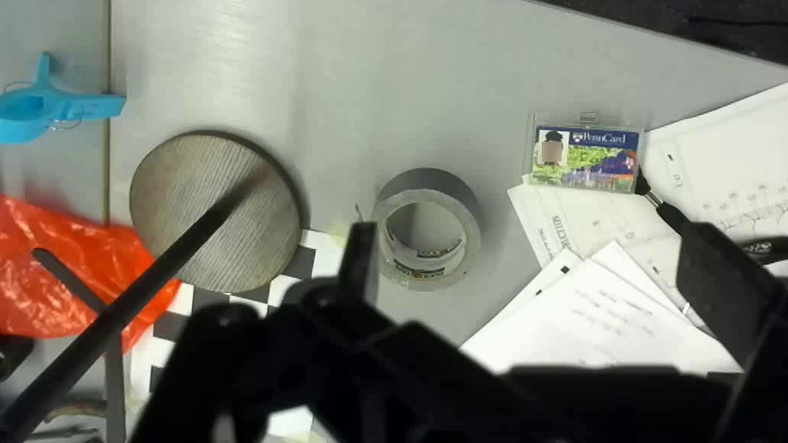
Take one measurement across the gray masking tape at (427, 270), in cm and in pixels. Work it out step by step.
True span ≈ 11.1 cm
Opposite edges: (418, 169), (437, 288)
Span in pixels = √((437 − 418)² + (288 − 169)²) = 121 px
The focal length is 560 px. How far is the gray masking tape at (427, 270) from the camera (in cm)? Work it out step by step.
Depth = focal length × true span ÷ span in pixels = 560 × 11.1 ÷ 121 = 51.4 cm
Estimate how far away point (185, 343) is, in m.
0.101
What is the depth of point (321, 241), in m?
0.567
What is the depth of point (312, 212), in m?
0.555
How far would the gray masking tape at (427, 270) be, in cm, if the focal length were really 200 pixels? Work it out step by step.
Depth = focal length × true span ÷ span in pixels = 200 × 11.1 ÷ 121 = 18.3 cm
